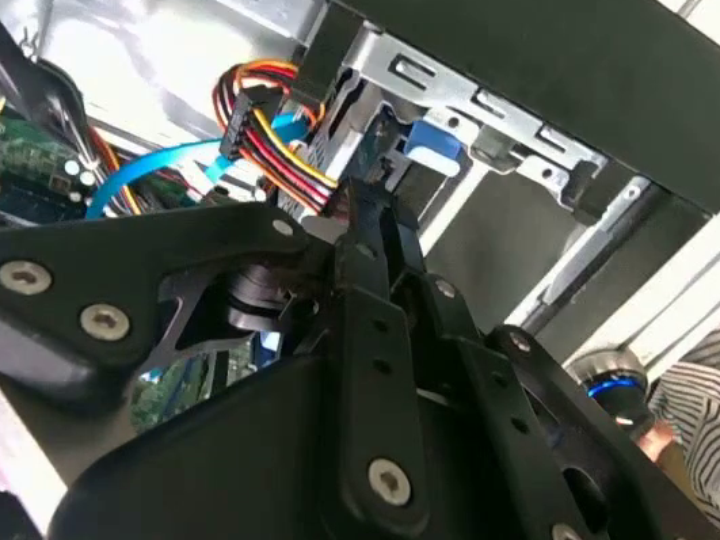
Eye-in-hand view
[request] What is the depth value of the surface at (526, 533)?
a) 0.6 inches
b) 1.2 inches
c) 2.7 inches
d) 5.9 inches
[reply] c
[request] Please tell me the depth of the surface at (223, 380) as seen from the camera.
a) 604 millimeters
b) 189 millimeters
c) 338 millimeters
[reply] c
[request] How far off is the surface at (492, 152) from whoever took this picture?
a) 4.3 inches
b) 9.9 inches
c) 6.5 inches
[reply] c
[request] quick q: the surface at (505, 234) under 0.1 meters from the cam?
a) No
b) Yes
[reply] a
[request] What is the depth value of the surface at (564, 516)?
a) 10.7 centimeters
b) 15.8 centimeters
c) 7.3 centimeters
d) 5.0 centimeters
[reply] c
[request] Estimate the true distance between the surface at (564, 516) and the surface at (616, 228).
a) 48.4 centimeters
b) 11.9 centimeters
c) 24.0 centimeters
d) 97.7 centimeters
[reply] b
